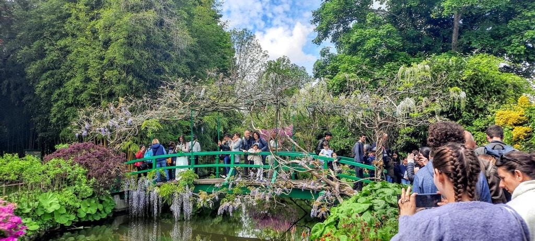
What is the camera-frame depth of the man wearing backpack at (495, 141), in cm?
300.0
